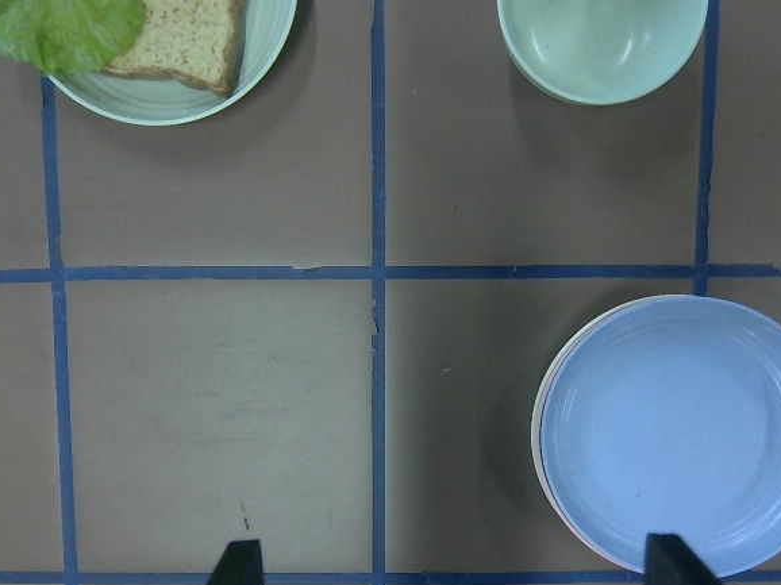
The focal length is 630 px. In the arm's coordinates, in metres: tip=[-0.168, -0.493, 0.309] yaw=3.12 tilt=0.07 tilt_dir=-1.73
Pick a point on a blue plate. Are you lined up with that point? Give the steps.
Blue plate: at (684, 426)
Going straight down, the gripper lands at: (417, 382)
Gap right in the image ≈ 0.204 m
Gap up in the image ≈ -0.037 m
Image right, in the arm's axes = (cos(yaw), sin(yaw)) = (cos(3.12), sin(3.12)) = (-1.000, 0.022)
Image up, in the arm's axes = (-sin(yaw), cos(yaw)) = (-0.022, -1.000)
Move = gap right × image right + gap up × image up = 0.204 × (-1.000, 0.022) + (-0.037) × (-0.022, -1.000) = (-0.203, 0.041) m
New position = tip + move = (-0.168, -0.493) + (-0.203, 0.041) = (-0.371, -0.452) m
Distance to move = √((-0.203)² + 0.041²) = 0.207 m
Lined up (within 0.02 m)? 0.207 ≥ 0.02, so no
